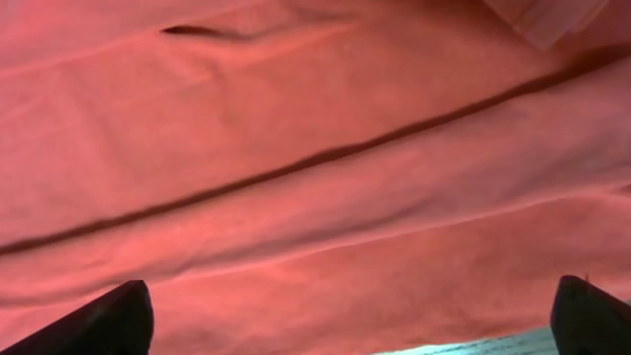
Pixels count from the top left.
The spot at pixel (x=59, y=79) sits 0.275 metres from the camera.
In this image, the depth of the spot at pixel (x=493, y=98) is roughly 0.194 metres.
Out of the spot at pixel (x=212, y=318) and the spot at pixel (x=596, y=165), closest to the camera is the spot at pixel (x=596, y=165).
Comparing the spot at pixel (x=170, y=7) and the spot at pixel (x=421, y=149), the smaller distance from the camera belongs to the spot at pixel (x=421, y=149).
